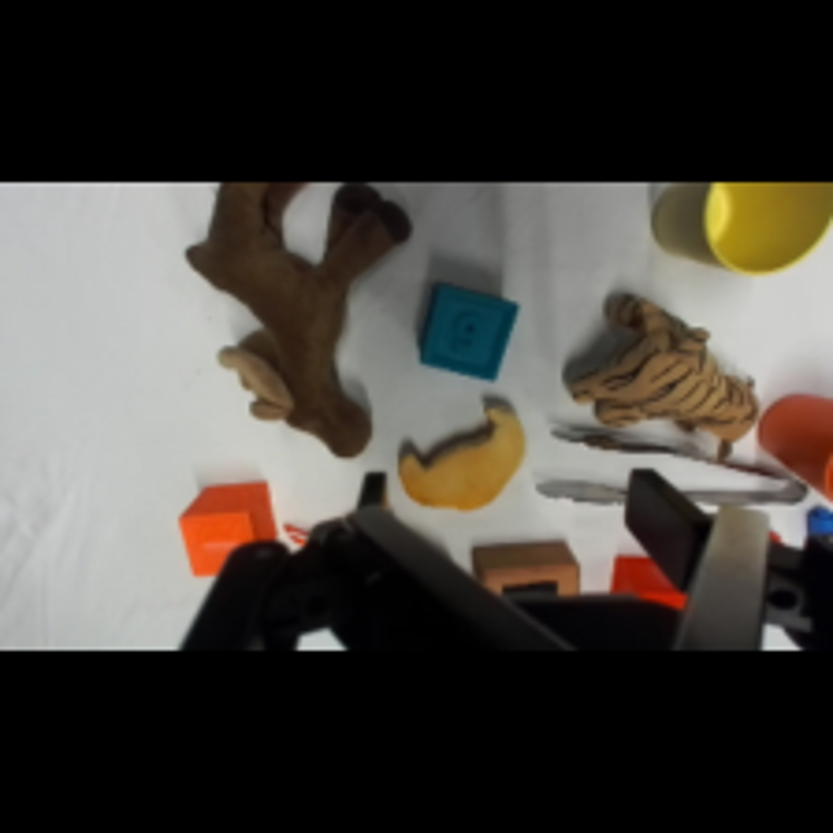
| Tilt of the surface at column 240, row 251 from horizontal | 8° |
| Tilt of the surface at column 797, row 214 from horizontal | 80° |
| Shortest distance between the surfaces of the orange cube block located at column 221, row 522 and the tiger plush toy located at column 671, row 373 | 26.4 cm |
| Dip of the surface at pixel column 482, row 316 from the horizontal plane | 2° |
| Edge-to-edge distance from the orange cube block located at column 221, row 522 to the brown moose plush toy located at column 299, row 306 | 7.8 cm |
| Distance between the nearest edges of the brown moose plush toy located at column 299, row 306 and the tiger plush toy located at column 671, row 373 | 15.0 cm |
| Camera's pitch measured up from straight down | 17° |
